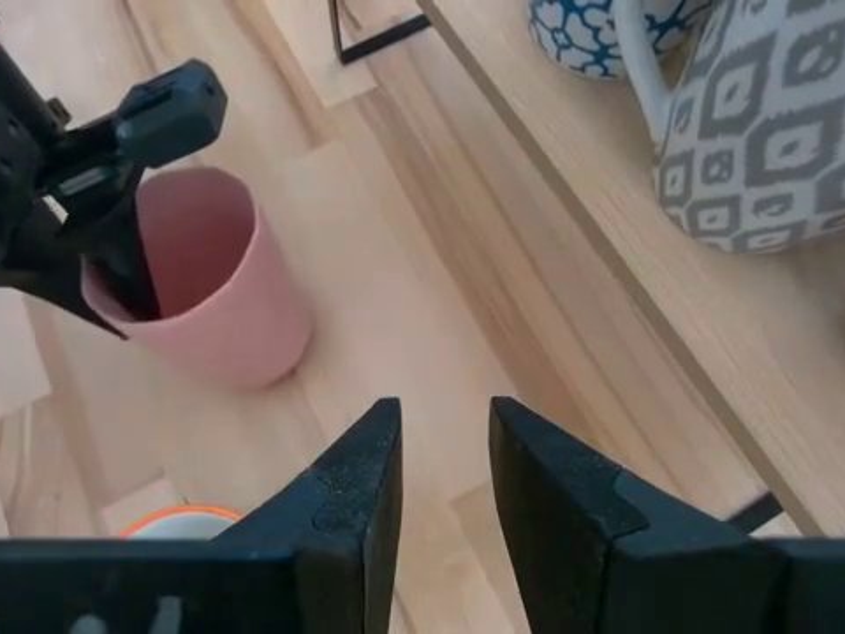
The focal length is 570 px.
Judging by the wrist camera, the tool tip reaches alignment with the handle located at (x=641, y=64) by moving up.
The lateral move that lines the hand up with the handle located at (x=641, y=64) is 2.7 inches to the right.
Relative to the jaws, the side-to-side position of the pink mug located at (x=231, y=331) is 3.4 inches to the left.
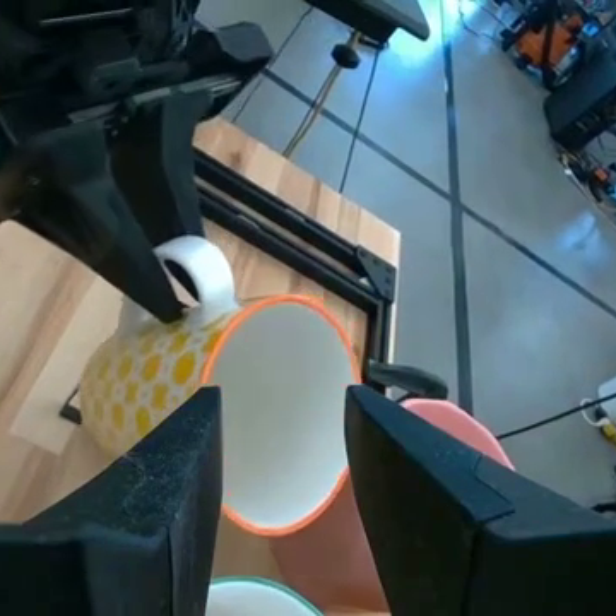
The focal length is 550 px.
The lateral move that lines the hand up with the handle located at (x=190, y=255) is 1.1 inches to the left.
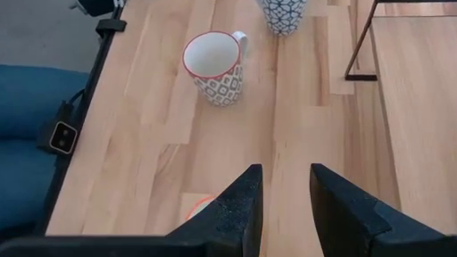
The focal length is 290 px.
The lateral move that lines the hand up with the white handle located at (x=239, y=35) is 1.7 inches to the left.
